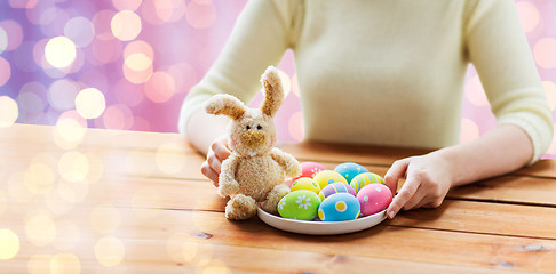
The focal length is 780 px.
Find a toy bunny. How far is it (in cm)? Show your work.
Position in the image: (253, 152)
Endpoints: (252, 216), (269, 66)
Size in the image = √((269 - 252)² + (216 - 66)²) = 151 px
Actual size ≈ 21.0 cm
Depth = focal length · actual size / size in the image = 780 · 21.0 / 151 = 108.5 cm
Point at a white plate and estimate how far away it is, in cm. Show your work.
Position in the image: (320, 225)
Endpoints: (259, 217), (383, 219)
Size in the image = √((383 - 259)² + (219 - 217)²) = 124 px
Actual size ≈ 16.6 cm
Depth = focal length · actual size / size in the image = 780 · 16.6 / 124 = 104.4 cm
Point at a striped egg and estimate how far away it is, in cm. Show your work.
Position in the image: (335, 190)
Endpoints: (318, 193), (352, 187)
Size in the image = √((352 - 318)² + (193 - 187)²) = 35 px
Actual size ≈ 4.9 cm
Depth = focal length · actual size / size in the image = 780 · 4.9 / 35 = 109.2 cm
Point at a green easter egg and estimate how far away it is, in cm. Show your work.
Position in the image: (299, 206)
Endpoints: (278, 208), (319, 202)
Size in the image = √((319 - 278)² + (208 - 202)²) = 41 px
Actual size ≈ 5.6 cm
Depth = focal length · actual size / size in the image = 780 · 5.6 / 41 = 106.5 cm
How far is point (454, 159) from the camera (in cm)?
123.4
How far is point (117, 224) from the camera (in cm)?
107.9
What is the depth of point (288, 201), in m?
1.044
